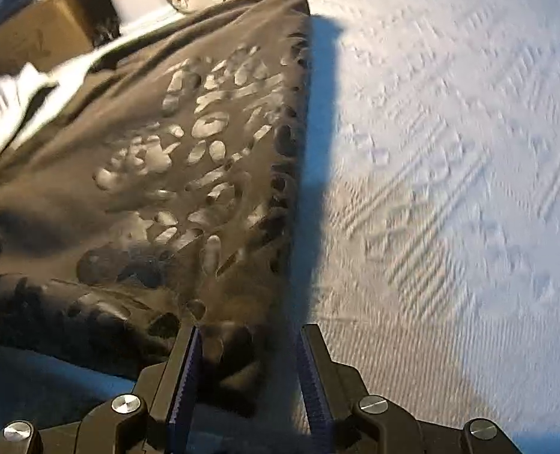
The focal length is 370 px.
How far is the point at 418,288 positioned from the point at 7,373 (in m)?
0.199

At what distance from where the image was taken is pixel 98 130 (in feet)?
0.743

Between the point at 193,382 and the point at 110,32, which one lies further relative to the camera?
the point at 110,32

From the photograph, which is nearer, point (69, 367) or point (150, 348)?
point (150, 348)

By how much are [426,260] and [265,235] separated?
0.066 metres

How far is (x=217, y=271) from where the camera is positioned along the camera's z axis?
146 mm

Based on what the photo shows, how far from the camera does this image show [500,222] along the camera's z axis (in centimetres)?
14.2

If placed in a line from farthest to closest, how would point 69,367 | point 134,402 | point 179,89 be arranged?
1. point 179,89
2. point 69,367
3. point 134,402

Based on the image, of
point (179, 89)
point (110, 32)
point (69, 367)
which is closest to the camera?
point (69, 367)

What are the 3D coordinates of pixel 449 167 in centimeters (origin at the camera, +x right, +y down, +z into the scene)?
(8.4, -3.0, 16.8)

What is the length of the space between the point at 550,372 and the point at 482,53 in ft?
0.745

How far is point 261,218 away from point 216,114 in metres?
0.099

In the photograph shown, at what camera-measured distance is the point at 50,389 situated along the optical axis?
0.135 meters

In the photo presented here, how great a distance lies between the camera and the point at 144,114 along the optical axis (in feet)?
0.771

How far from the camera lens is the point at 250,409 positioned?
12.0 centimetres

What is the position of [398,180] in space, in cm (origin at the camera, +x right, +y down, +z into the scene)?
(5.7, -2.2, 17.2)

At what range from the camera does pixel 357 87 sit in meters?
0.231

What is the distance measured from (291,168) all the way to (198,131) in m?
0.072

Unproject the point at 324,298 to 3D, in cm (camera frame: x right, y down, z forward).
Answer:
(1.8, 2.8, 14.4)

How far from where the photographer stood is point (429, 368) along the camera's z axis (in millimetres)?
115

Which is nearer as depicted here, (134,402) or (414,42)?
(134,402)

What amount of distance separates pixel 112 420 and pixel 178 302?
0.249 feet

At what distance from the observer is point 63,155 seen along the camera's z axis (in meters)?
0.201
